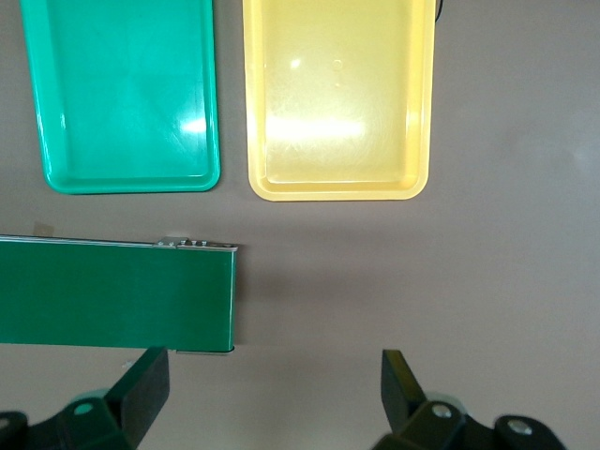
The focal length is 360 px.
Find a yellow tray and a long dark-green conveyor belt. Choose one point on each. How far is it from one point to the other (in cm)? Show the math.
Yellow tray: pixel (337, 193), depth ≈ 53.5 cm
Long dark-green conveyor belt: pixel (103, 291), depth ≈ 50.2 cm
Gap in the image plane ≈ 35.7 cm
Depth gap = 53.5 - 50.2 = 3.3 cm
Straight-line distance = sqrt(gap in the image plane^2 + depth gap^2) = sqrt(35.7^2 + 3.3^2) = 35.9 cm
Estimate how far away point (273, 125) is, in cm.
54.0
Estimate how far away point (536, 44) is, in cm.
53.3
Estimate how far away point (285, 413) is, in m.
0.617
